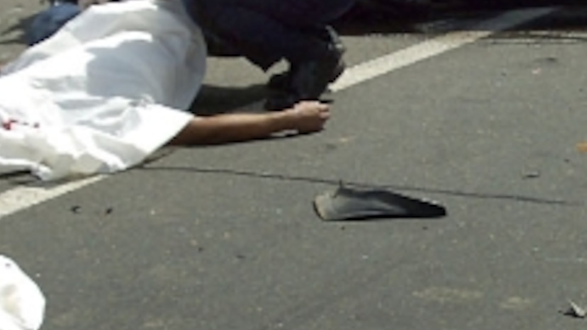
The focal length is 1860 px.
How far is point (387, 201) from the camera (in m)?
5.242
